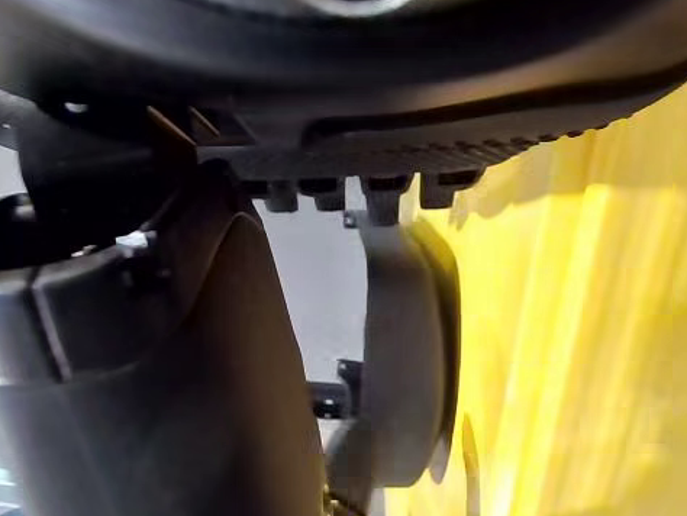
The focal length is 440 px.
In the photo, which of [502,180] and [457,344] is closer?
[502,180]

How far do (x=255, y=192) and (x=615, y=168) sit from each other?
0.225 feet

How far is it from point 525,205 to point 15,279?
96 mm

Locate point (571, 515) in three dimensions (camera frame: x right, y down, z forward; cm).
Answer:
(5.6, 6.3, 11.4)

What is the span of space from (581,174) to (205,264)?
74mm

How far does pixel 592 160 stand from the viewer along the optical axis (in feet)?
0.285

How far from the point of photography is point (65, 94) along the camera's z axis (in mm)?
56

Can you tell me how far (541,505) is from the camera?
0.114 meters

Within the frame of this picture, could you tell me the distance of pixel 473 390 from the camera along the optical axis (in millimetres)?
144

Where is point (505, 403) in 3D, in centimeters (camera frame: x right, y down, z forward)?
(4.2, 3.8, 12.0)

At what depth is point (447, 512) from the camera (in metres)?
0.159

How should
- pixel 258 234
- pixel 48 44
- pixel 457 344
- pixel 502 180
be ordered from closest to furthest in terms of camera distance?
pixel 48 44 < pixel 258 234 < pixel 502 180 < pixel 457 344

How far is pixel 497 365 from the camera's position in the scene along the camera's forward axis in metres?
0.124

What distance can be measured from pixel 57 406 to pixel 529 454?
10.4 centimetres

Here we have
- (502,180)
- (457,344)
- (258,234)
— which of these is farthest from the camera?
(457,344)

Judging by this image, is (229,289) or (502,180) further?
(502,180)

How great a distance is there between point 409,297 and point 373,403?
4.0 cm

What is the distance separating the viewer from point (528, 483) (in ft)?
0.372

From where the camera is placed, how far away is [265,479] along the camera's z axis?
0.244 ft

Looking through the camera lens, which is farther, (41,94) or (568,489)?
(568,489)

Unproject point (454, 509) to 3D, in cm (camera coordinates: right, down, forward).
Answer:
(3.7, 8.4, 15.1)

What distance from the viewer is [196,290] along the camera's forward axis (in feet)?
0.193

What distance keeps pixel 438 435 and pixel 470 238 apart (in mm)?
77
